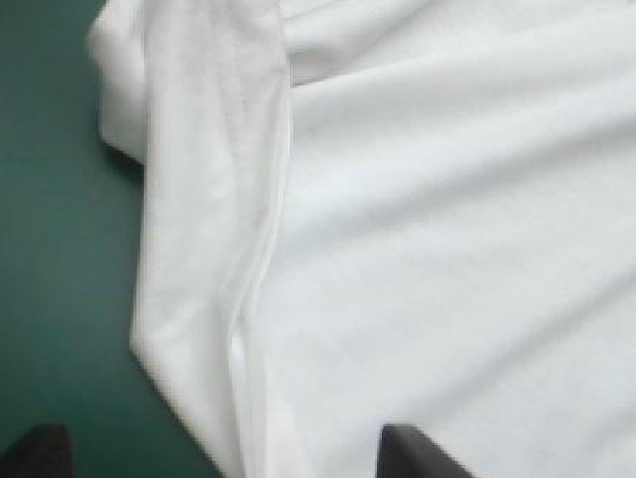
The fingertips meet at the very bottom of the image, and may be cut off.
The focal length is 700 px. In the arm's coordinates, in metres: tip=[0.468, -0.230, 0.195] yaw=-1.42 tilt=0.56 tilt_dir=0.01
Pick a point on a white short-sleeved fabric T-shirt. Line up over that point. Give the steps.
White short-sleeved fabric T-shirt: pixel (413, 187)
Where the gripper would land: (199, 452)
Offset right in the image ≈ 0.077 m
Offset up in the image ≈ 0.090 m
Image right, in the arm's axes = (cos(yaw), sin(yaw)) = (cos(-1.42), sin(-1.42)) = (0.150, -0.989)
Image up, in the arm's axes = (-sin(yaw), cos(yaw)) = (0.989, 0.150)
Move = offset right · image right + offset up · image up = 0.077 · (0.150, -0.989) + 0.090 · (0.989, 0.150) = (0.101, -0.063) m
Goal = tip + move = (0.468, -0.230) + (0.101, -0.063) = (0.569, -0.293) m
Length of the move = √(0.101² + (-0.063)²) = 0.119 m
Lined up before the move (within 0.02 m)? 0.119 ≥ 0.02, so no
